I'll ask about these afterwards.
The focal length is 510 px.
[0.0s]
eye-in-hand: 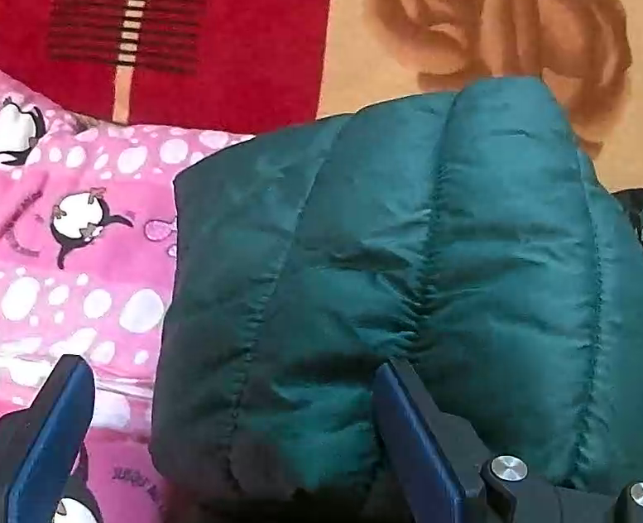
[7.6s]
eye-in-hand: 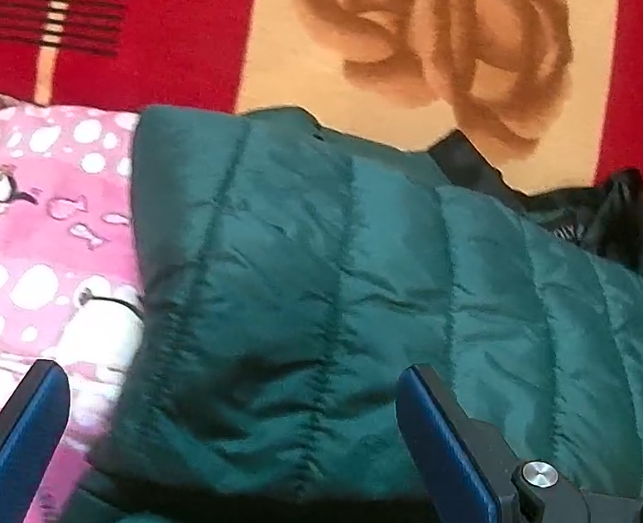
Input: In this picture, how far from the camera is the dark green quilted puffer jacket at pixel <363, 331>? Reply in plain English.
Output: Looks like 0.171m.
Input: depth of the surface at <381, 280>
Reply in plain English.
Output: I'd estimate 0.187m.
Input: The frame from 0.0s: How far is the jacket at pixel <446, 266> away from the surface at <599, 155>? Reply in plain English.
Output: Estimated: 0.278m.
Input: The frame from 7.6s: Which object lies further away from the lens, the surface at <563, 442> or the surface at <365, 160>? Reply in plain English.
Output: I'd go with the surface at <365, 160>.
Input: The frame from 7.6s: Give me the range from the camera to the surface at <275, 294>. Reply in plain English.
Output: Close to 0.167m.
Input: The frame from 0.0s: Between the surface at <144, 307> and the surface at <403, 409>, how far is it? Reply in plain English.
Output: I get 0.148m.
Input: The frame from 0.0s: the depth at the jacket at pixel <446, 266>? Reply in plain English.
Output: 0.123m, roughly.
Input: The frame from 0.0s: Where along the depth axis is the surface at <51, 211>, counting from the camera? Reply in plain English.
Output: It's 0.256m away.
